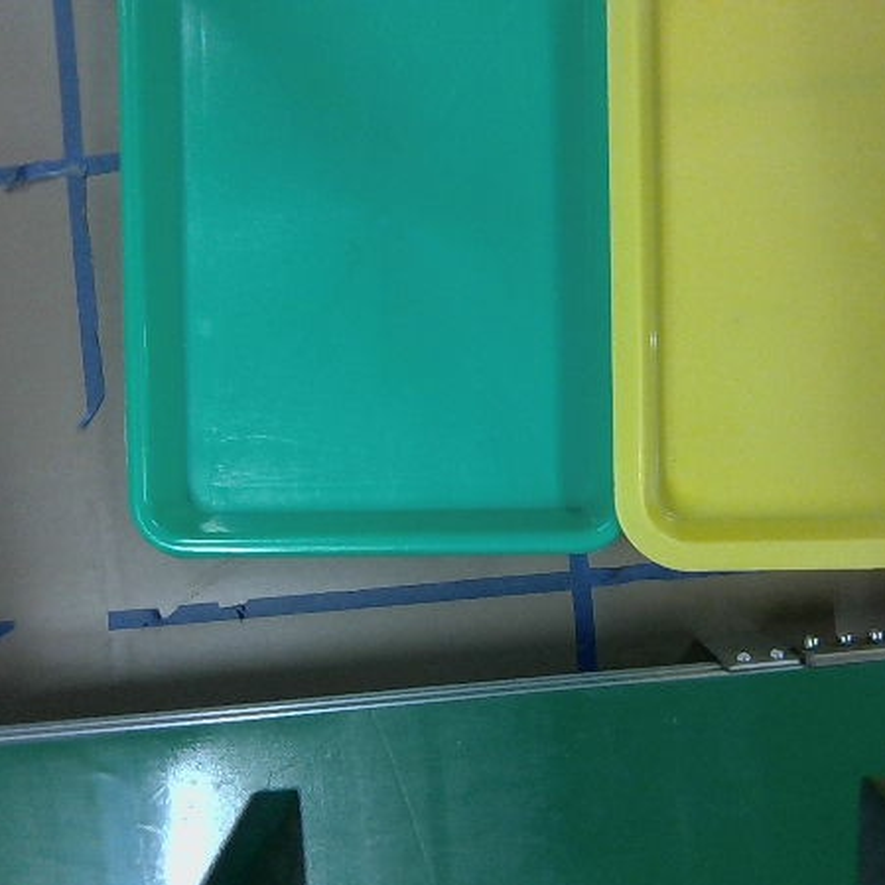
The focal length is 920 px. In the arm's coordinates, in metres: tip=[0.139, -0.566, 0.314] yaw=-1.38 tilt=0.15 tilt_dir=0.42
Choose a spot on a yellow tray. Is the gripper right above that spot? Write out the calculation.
Yellow tray: pixel (872, 198)
Going straight down, the gripper lands at: (555, 607)
Offset right in the image ≈ 0.165 m
Offset up in the image ≈ 0.202 m
Image right, in the arm's axes = (cos(yaw), sin(yaw)) = (cos(-1.38), sin(-1.38)) = (0.190, -0.982)
Image up, in the arm's axes = (-sin(yaw), cos(yaw)) = (0.982, 0.190)
Move = offset right × image right + offset up × image up = 0.165 × (0.190, -0.982) + 0.202 × (0.982, 0.190) = (0.230, -0.124) m
Goal = tip + move = (0.139, -0.566) + (0.230, -0.124) = (0.369, -0.690) m
Distance to move = √(0.230² + (-0.124)²) = 0.261 m
Lined up (within 0.02 m)? 0.261 ≥ 0.02, so no
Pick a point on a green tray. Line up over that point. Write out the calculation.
Green tray: pixel (365, 182)
Going straight down, the gripper lands at: (555, 607)
Offset right in the image ≈ -0.091 m
Offset up in the image ≈ 0.220 m
Image right, in the arm's axes = (cos(yaw), sin(yaw)) = (cos(-1.38), sin(-1.38)) = (0.190, -0.982)
Image up, in the arm's axes = (-sin(yaw), cos(yaw)) = (0.982, 0.190)
Move = offset right × image right + offset up × image up = -0.091 × (0.190, -0.982) + 0.220 × (0.982, 0.190) = (0.199, 0.131) m
Goal = tip + move = (0.139, -0.566) + (0.199, 0.131) = (0.338, -0.435) m
Distance to move = √(0.199² + 0.131²) = 0.238 m
Lined up before moving (within 0.02 m)? 0.238 ≥ 0.02, so no
